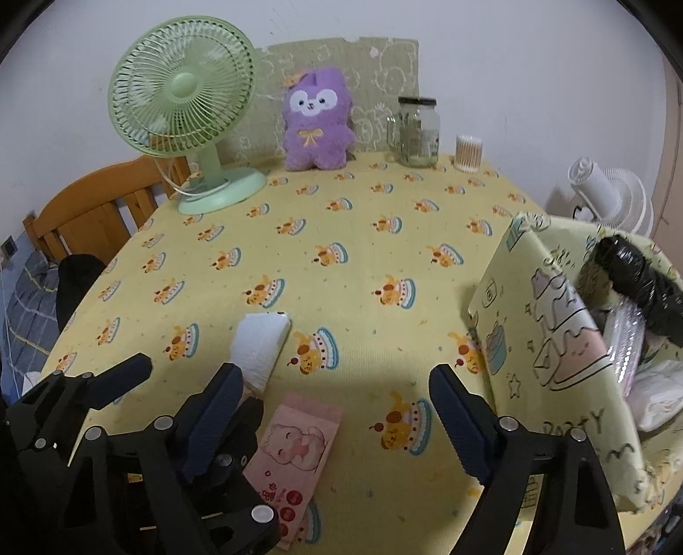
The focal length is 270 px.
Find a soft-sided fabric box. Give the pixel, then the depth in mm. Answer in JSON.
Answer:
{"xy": [554, 344], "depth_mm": 86}

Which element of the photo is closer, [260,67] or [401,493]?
[401,493]

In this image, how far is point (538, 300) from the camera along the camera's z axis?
4.01 inches

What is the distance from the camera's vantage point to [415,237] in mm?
291

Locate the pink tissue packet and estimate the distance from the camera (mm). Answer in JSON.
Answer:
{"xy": [300, 450], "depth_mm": 125}

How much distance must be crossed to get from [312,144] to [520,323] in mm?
451

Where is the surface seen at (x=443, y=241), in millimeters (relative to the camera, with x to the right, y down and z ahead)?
(112, -40, 283)

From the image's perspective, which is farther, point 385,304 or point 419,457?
point 385,304

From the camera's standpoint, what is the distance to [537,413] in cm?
8.8

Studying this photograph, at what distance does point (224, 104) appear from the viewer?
0.296m

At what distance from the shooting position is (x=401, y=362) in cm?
17.6

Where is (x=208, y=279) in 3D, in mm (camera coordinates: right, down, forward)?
(-139, 0, 260)

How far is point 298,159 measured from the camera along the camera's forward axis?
0.473 meters

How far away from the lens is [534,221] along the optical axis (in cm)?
12.4

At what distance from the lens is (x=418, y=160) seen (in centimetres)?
46.6

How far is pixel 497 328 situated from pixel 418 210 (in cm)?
22.9

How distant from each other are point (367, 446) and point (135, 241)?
1.484 ft

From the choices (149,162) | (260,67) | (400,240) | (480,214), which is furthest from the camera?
(149,162)

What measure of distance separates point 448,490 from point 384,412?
0.211 ft
